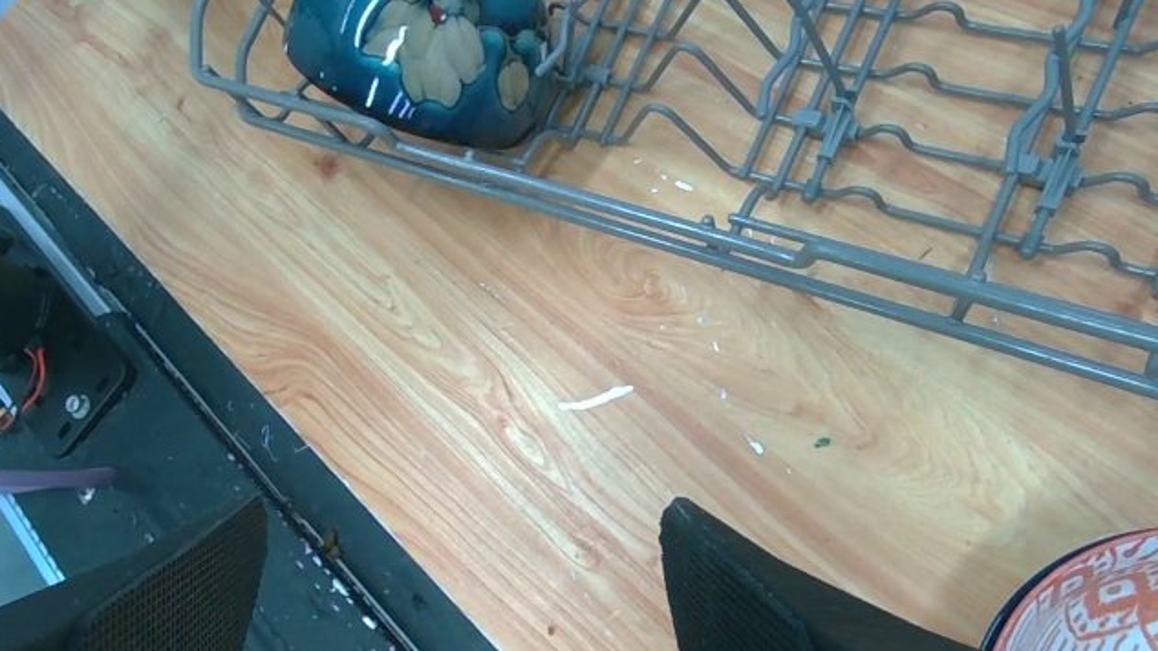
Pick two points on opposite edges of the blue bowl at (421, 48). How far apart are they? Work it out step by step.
True span: about 10.2 cm
Edge pixels: (291, 63), (538, 63)
Apparent span = 538 - 291 = 247 px
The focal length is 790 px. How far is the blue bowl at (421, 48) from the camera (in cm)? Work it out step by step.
Distance = focal length * true span / apparent span = 790 * 10.2 / 247 = 32.6 cm
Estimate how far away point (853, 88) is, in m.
0.33
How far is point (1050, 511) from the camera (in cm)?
28.1
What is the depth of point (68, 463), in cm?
44.9
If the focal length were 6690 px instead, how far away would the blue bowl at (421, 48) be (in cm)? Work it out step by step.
Distance = focal length * true span / apparent span = 6690 * 10.2 / 247 = 276.3 cm
